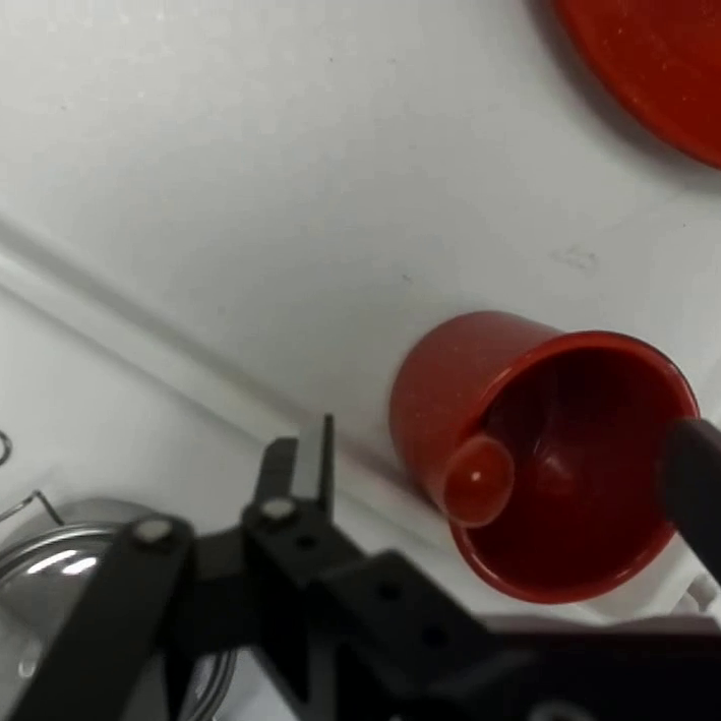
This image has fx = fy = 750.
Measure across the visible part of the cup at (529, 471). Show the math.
Physical size ~ 8.2 cm
Edge pixels: (504, 591), (560, 332)
Apparent size = sqrt((560 - 504)**2 + (591 - 332)**2) = 265 px
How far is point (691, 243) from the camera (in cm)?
31.8
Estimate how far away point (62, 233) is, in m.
0.254
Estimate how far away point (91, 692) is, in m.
0.083
